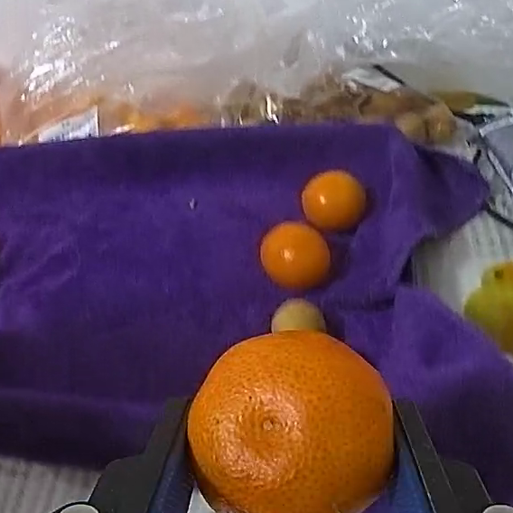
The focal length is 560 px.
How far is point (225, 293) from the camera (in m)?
0.280
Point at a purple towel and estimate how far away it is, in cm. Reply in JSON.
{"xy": [121, 278], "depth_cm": 29.7}
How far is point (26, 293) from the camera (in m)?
0.296
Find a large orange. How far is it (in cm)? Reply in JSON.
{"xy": [291, 416], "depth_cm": 9.6}
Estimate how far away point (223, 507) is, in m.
0.098
